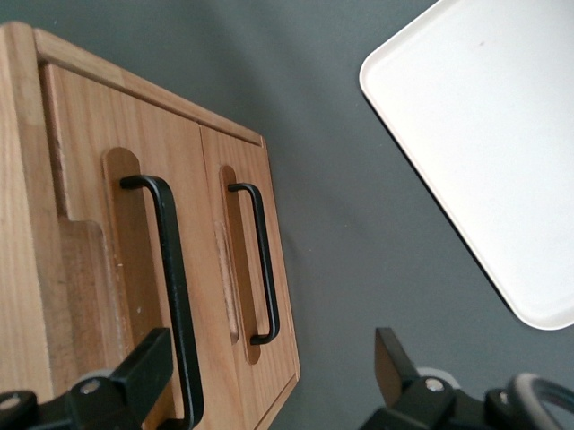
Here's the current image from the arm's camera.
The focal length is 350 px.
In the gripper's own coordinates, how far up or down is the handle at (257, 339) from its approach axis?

Down: 10.1 centimetres.

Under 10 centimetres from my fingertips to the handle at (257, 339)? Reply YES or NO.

NO.

